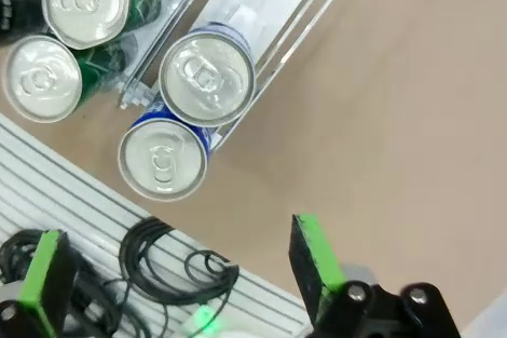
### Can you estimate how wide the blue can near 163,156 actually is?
50 mm

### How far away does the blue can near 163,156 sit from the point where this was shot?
220 mm

